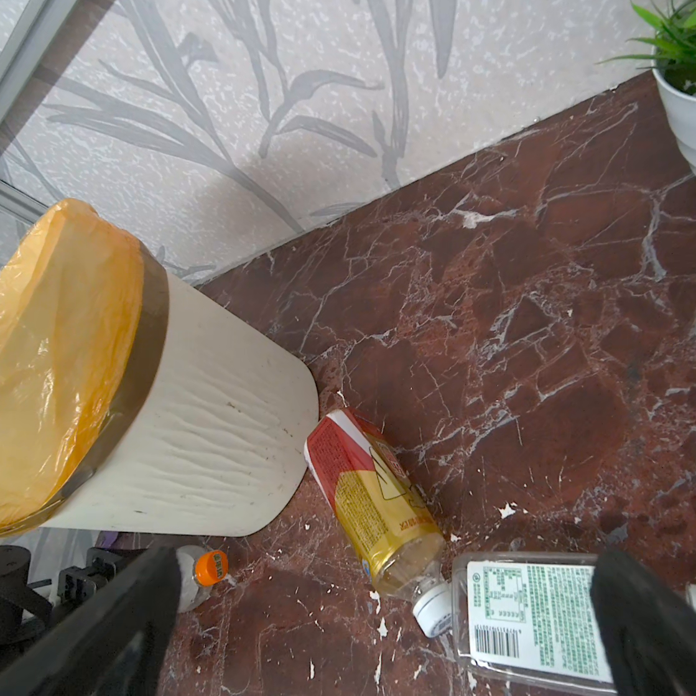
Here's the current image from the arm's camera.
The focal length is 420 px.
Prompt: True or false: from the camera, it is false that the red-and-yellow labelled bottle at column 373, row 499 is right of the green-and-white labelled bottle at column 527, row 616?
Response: true

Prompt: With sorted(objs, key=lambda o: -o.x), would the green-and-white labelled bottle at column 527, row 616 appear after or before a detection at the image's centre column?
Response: before

